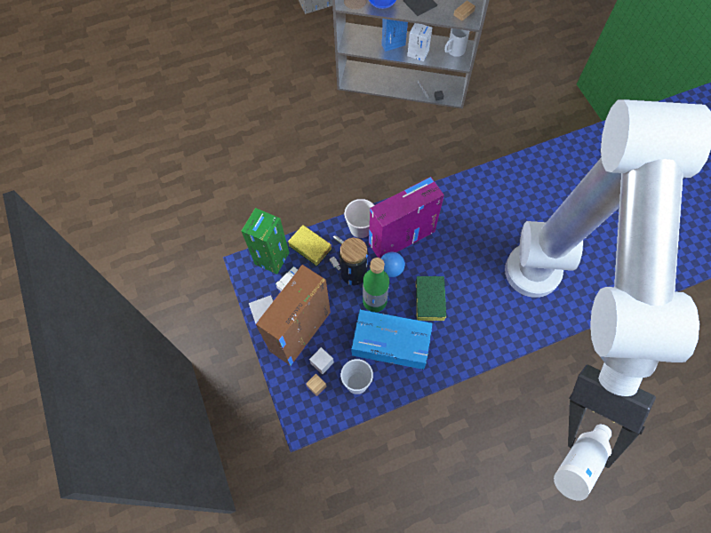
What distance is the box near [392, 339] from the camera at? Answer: 1.4 m
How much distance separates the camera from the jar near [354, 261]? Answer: 1.4 m
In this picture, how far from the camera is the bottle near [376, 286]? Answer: 1.3 m
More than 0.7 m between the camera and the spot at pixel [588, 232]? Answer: Yes
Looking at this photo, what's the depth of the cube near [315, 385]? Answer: 1.4 m
